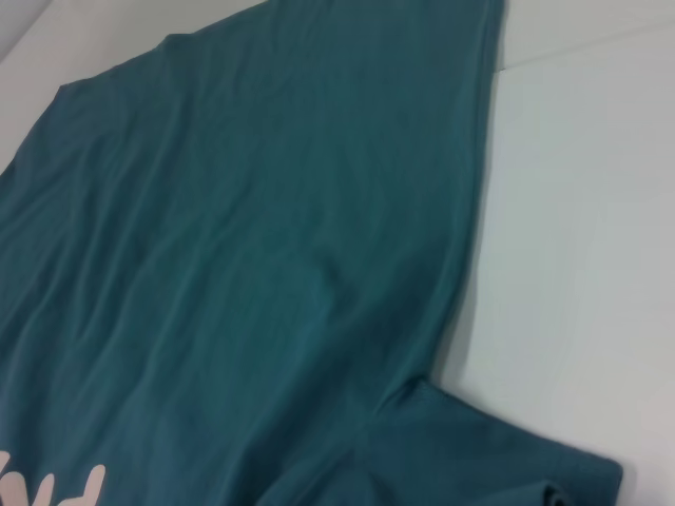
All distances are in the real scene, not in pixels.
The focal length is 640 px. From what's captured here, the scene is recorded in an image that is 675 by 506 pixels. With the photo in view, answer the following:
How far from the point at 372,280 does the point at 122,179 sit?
29.4 cm

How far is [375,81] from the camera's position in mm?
430

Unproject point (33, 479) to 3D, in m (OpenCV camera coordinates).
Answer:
(-0.165, 0.119, 0.343)

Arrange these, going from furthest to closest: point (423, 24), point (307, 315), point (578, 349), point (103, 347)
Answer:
point (423, 24)
point (103, 347)
point (307, 315)
point (578, 349)

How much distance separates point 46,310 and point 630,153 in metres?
0.379

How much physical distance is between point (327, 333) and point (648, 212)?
0.489ft

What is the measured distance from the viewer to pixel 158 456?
0.309m

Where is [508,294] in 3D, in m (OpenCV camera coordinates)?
(0.071, 0.016, 0.274)

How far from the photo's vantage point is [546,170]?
0.309m

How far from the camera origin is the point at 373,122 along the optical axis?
40.1cm

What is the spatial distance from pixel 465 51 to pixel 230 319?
0.220 meters

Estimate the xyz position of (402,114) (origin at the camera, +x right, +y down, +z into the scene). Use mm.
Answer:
(36, -87, 391)

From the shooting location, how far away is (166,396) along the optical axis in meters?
0.333

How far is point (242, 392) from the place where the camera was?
30.8 cm

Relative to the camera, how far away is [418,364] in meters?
0.269

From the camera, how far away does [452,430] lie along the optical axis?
24.3 cm

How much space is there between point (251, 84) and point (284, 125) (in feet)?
0.287

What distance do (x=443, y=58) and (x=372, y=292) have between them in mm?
182

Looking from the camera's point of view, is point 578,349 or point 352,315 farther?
point 352,315

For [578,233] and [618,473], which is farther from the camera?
[578,233]

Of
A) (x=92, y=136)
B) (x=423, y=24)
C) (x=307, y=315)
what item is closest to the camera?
(x=307, y=315)

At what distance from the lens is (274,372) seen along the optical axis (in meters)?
0.305

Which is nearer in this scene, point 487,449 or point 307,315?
point 487,449
